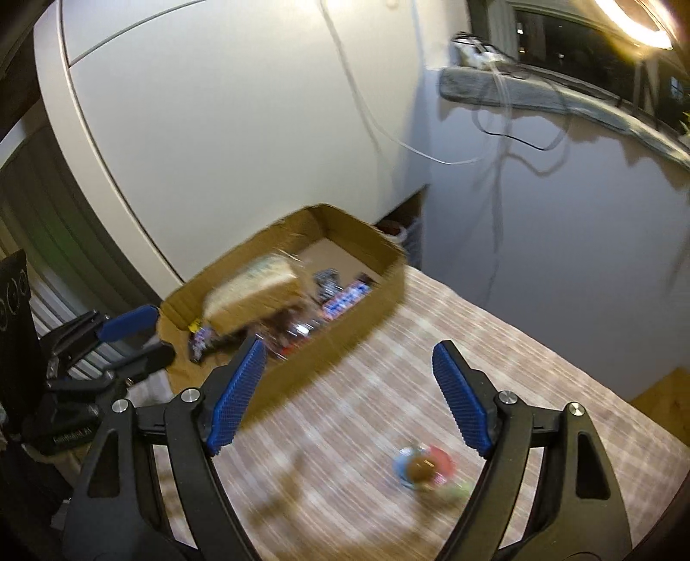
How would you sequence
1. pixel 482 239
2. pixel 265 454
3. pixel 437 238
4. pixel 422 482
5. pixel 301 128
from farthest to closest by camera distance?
1. pixel 437 238
2. pixel 482 239
3. pixel 301 128
4. pixel 265 454
5. pixel 422 482

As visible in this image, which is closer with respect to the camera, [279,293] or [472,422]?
[472,422]

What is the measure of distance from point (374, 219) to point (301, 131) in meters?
0.286

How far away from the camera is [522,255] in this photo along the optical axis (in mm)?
576

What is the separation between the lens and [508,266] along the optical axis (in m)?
0.637

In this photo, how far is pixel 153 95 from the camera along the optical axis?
7.79 inches

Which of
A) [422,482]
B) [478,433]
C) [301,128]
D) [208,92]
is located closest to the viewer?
[478,433]

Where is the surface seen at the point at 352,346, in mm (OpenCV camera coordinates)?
(6, 75, 265)

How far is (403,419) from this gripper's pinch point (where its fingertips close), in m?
0.129

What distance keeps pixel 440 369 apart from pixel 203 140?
35.5cm

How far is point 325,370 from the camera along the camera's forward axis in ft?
0.824

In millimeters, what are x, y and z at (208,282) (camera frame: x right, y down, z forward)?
(-175, 12, 305)

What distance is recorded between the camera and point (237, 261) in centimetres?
32.0

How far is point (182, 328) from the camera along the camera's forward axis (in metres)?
0.299

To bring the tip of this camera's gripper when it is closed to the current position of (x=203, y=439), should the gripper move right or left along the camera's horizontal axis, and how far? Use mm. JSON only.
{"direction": "left", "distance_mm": 42}

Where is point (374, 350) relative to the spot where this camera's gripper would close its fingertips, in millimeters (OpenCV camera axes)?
(27, 41, 127)

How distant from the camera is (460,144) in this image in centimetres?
53.9

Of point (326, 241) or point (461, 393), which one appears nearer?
point (461, 393)

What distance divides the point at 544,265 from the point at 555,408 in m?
0.498

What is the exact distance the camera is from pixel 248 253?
1.069 feet

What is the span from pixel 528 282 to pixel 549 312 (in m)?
0.119

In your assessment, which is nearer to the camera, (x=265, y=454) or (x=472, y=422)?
(x=472, y=422)

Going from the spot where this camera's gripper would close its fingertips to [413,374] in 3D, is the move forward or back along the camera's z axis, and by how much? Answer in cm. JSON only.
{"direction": "forward", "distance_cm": 10.2}

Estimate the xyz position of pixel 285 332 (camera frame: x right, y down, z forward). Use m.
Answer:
(-0.059, 0.057, 0.246)

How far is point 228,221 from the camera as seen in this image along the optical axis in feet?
1.183

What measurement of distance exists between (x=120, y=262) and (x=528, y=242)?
88.0cm

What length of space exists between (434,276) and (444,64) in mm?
700
